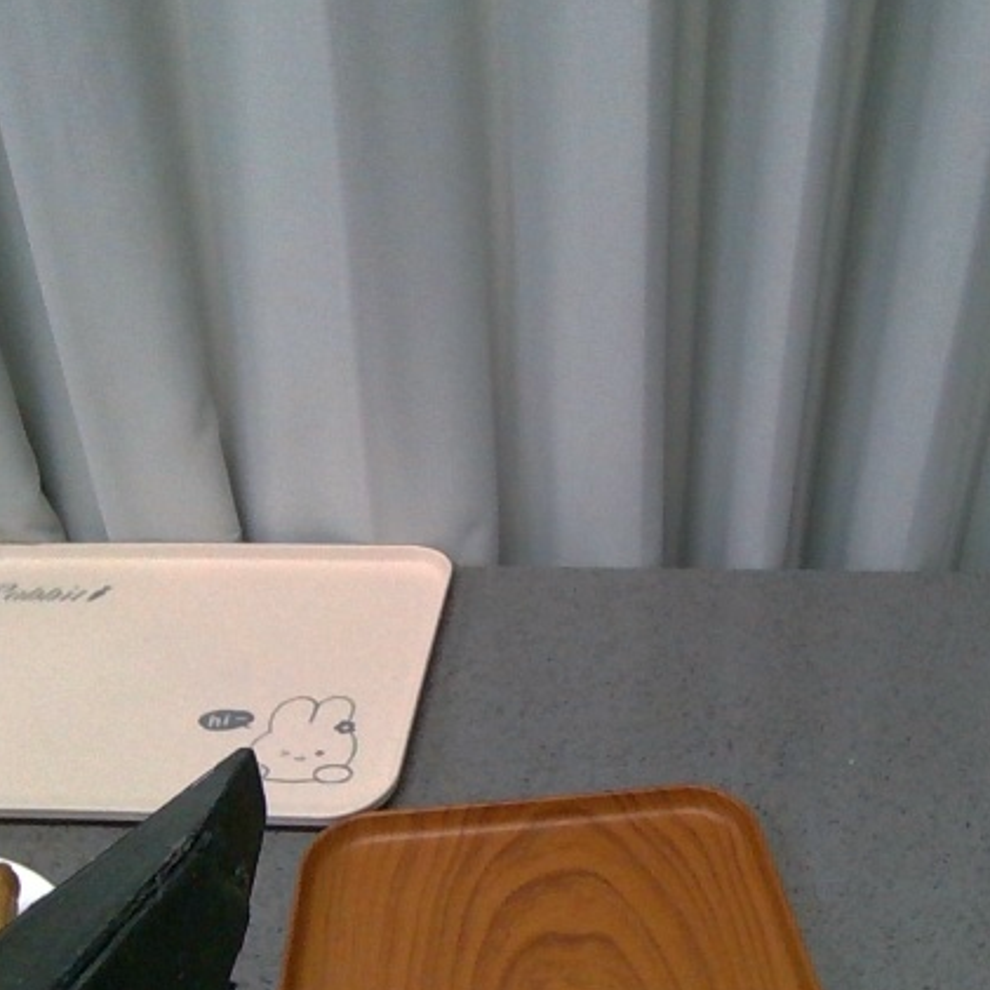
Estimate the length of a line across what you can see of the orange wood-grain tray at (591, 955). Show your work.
Physical span ≈ 22.0 cm
Edges: (288, 951), (805, 951)
Apparent span = 805 - 288 = 517 px
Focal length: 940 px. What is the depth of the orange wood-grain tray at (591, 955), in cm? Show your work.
Depth = focal length × physical span / apparent span = 940 × 22.0 / 517 = 40.0 cm
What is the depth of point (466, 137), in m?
0.556
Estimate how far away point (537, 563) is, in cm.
70.9
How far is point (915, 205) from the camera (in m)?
0.581
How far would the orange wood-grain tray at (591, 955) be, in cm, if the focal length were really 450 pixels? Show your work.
Depth = focal length × physical span / apparent span = 450 × 22.0 / 517 = 19.1 cm
